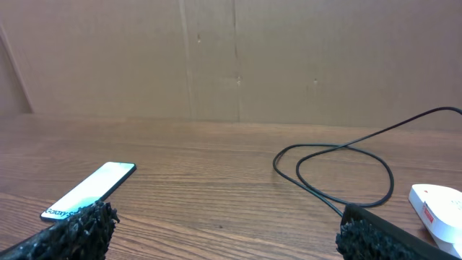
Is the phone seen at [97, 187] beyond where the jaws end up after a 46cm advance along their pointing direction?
no
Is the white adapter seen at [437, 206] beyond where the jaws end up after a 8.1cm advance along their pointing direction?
yes
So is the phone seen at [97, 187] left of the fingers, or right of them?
left
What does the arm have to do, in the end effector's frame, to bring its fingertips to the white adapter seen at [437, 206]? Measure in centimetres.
24cm to the right / 12cm down / 13cm forward
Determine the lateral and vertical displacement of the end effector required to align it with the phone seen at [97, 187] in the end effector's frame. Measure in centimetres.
24cm to the left / 20cm down
